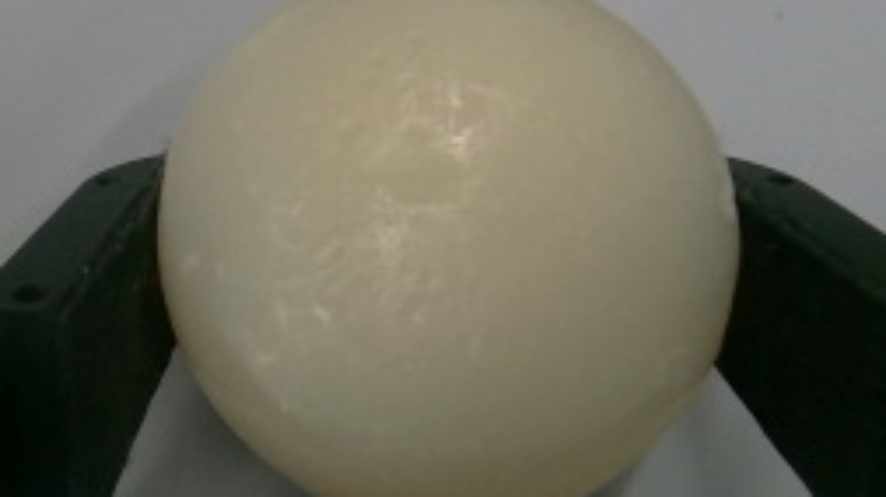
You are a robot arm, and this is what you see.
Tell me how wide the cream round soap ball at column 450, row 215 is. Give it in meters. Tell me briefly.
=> About 0.057 metres.
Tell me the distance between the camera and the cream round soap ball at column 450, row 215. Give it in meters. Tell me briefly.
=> About 0.069 metres.
